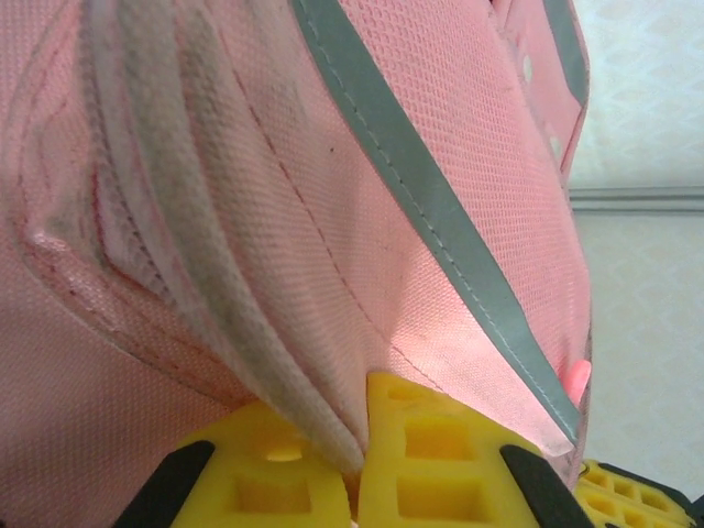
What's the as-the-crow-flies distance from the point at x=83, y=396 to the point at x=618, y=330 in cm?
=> 72.8 centimetres
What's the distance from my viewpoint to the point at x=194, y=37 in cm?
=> 5.3 centimetres
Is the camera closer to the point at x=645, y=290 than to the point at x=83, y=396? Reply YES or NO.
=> NO
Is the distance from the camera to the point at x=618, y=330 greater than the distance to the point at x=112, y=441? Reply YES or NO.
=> YES
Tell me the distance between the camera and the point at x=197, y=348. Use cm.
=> 7.0 centimetres
